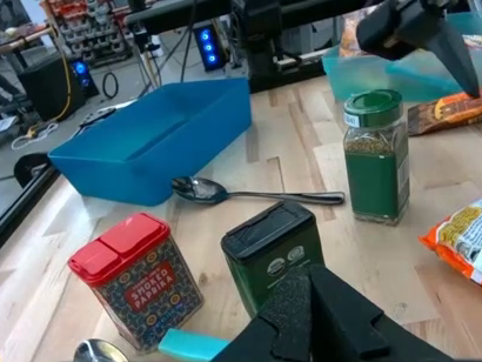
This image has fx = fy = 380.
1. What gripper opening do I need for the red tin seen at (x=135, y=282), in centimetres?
roughly 6.3 centimetres
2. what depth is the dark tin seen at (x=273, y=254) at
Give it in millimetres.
About 230 millimetres.
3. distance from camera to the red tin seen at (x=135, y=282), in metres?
Its depth is about 0.259 metres.
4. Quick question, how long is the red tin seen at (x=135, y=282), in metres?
Somewhere around 0.089 metres.
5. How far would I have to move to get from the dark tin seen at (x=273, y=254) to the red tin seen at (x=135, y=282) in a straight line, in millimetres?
Around 100 millimetres, point to point.
